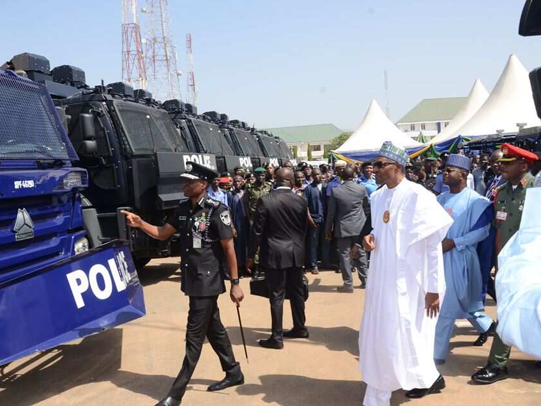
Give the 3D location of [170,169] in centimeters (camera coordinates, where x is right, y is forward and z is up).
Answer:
(-154, 757, 52)

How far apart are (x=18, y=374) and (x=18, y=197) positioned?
163 centimetres

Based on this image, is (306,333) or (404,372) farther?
(306,333)

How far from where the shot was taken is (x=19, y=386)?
4171 mm

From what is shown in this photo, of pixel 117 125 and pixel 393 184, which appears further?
pixel 117 125

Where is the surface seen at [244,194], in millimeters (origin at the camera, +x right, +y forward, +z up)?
(-468, 8811, 160)

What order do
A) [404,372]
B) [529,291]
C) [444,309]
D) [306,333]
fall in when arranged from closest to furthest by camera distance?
[529,291] < [404,372] < [444,309] < [306,333]

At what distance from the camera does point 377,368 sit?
136 inches

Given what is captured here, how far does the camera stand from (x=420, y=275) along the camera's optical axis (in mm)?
3492

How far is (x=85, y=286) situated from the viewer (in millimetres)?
4062

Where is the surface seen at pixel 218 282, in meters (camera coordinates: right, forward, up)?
(-0.40, 3.84, -0.62)

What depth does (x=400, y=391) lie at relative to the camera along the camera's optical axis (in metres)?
3.99

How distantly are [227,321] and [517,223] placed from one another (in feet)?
10.9

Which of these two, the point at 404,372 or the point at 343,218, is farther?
the point at 343,218

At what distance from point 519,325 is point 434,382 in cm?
269

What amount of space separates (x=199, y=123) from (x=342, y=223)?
4976mm

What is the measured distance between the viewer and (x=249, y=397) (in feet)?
12.8

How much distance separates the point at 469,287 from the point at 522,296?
140 inches

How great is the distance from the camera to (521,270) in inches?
47.6

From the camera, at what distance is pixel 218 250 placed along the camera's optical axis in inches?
154

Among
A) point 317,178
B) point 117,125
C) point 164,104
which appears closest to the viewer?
point 117,125

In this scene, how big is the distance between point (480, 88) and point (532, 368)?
116 feet

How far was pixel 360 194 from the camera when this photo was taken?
24.9 ft
